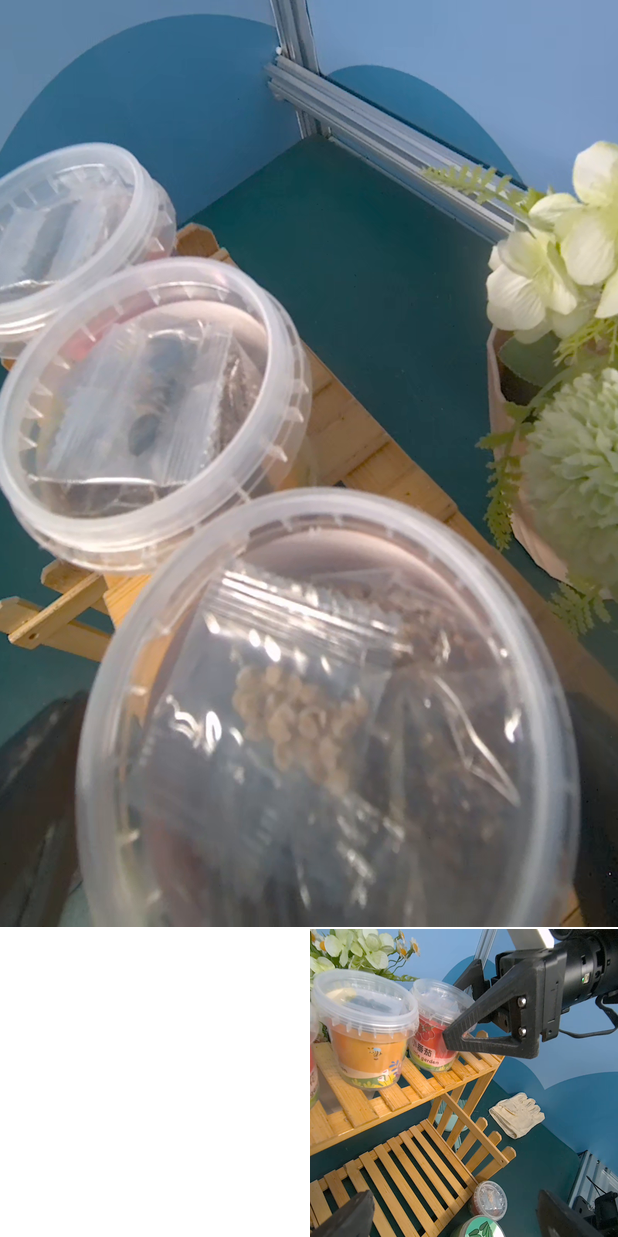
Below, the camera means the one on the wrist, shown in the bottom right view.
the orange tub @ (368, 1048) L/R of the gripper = left
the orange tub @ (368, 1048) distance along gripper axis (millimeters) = 58
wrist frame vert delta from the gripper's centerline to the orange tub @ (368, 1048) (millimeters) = up 61
